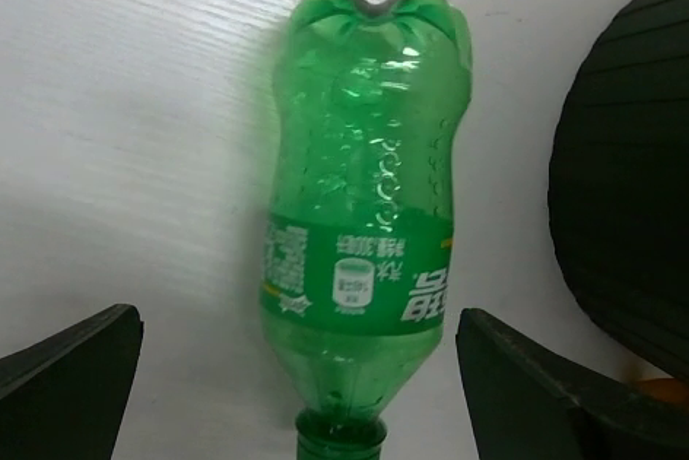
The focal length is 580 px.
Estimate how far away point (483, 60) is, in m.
0.219
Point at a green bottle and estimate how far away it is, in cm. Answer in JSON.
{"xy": [374, 81], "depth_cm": 15.4}
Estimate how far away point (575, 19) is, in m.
0.225
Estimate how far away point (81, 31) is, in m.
0.182
